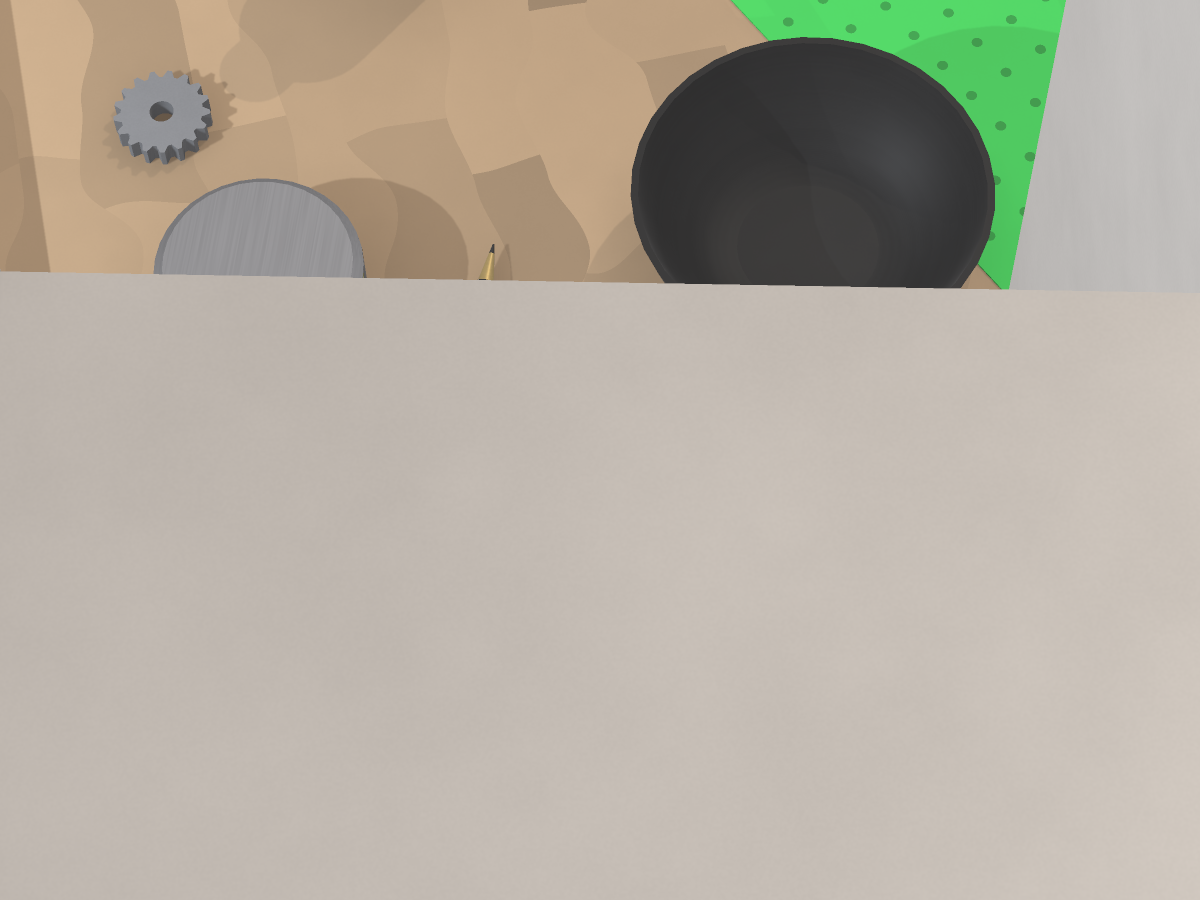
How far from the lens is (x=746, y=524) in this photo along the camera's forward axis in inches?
24.38

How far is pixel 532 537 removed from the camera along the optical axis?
0.619 m

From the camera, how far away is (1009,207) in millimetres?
1364

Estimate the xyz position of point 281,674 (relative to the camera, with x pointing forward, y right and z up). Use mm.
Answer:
(607, -59, -42)

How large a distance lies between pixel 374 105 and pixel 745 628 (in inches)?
31.98

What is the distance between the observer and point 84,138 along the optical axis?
4.550 ft

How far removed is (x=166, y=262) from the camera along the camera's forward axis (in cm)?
131.9

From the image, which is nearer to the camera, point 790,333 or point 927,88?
point 790,333

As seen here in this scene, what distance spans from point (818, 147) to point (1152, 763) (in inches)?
31.24

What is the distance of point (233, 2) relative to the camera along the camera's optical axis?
4.649 ft

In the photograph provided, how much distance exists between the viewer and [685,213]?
4.423 ft

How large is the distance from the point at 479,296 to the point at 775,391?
6.1 cm

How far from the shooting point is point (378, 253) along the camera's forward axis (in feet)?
4.460

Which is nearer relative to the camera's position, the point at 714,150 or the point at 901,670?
the point at 901,670

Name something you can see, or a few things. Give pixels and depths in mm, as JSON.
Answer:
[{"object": "gear", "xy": [169, 131], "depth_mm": 1376}]

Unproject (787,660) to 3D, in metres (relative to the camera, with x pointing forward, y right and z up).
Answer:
(0.607, 0.035, -0.039)

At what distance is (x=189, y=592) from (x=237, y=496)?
0.071ft

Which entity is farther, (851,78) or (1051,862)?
(851,78)
